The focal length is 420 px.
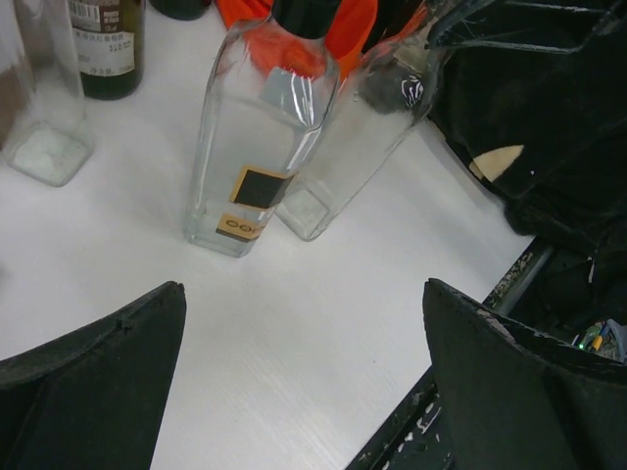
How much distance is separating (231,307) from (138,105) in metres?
0.220

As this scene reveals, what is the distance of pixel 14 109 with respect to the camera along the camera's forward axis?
27.7cm

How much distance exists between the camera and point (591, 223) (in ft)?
1.671

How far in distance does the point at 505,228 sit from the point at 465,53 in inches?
8.24

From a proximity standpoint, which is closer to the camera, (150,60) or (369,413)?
(369,413)

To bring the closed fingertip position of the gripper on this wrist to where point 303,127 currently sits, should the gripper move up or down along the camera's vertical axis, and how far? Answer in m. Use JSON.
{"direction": "up", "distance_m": 0.075}

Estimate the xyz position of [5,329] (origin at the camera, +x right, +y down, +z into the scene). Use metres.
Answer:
(-0.219, 0.067, 0.295)

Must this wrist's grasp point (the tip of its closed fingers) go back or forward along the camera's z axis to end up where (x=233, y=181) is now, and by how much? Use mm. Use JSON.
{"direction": "forward", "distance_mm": 119}

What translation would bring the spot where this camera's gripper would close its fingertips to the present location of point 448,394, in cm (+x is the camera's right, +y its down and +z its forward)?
(4.3, 2.7, -2.7)

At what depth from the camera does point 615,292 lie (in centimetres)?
38.2

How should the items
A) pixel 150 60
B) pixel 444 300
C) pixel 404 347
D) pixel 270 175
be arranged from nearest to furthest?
pixel 444 300 < pixel 270 175 < pixel 404 347 < pixel 150 60

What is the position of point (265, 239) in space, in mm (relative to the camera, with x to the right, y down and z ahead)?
(-45, 4, 398)

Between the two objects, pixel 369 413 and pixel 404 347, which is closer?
pixel 369 413

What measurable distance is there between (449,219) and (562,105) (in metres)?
0.162

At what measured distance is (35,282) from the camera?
0.314 meters

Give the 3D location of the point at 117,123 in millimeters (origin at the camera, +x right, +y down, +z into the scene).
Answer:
(-184, -104, 393)

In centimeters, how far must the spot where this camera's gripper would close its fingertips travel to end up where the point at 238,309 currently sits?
22.4

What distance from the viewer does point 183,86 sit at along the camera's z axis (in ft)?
1.436

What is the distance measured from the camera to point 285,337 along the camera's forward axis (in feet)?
1.197

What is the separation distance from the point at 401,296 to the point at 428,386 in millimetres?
88

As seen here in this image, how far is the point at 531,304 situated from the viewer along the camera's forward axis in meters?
0.471

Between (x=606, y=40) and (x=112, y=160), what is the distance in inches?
18.82

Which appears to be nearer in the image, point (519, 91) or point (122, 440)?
point (122, 440)

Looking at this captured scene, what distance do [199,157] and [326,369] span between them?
0.213 m

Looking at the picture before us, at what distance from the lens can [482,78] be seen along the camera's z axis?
1.524 feet

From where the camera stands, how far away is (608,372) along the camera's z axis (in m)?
0.071

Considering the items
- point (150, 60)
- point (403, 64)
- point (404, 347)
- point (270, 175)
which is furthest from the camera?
point (150, 60)
